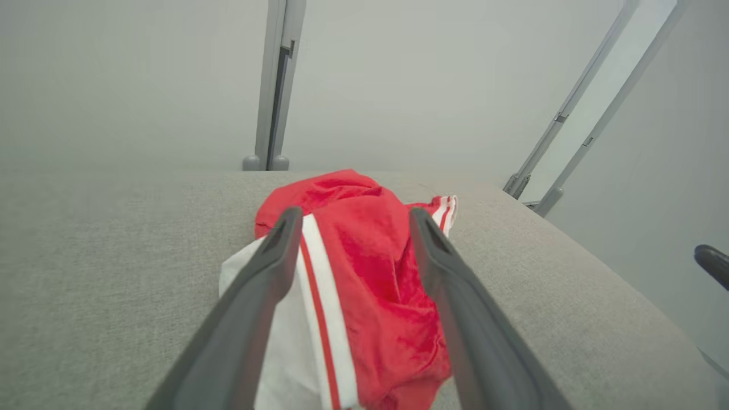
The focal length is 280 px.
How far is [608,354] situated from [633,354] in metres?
0.045

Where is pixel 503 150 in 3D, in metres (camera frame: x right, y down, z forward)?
(0.536, -0.183, 1.058)

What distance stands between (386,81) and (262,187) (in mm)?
471

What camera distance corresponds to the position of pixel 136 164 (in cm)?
54.6

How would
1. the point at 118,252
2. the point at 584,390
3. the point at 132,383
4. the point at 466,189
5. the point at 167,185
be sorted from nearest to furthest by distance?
the point at 132,383 < the point at 118,252 < the point at 584,390 < the point at 167,185 < the point at 466,189

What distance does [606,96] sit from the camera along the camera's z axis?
99.1 centimetres

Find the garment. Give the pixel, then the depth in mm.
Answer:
(364, 262), 170 mm

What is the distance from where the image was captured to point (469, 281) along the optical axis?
72mm

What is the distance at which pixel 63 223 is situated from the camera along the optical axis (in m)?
0.223

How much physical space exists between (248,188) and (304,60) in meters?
0.365

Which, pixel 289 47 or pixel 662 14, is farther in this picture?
pixel 662 14

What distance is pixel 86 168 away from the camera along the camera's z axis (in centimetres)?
51.0

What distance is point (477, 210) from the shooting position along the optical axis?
454 millimetres

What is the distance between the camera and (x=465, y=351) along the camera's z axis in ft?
0.196

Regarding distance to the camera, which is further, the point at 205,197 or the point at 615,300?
the point at 615,300

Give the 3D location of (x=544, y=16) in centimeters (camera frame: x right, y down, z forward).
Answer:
(51.4, -51.6, 75.9)

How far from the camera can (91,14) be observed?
0.397 m

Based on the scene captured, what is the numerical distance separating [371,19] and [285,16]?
18.0 centimetres
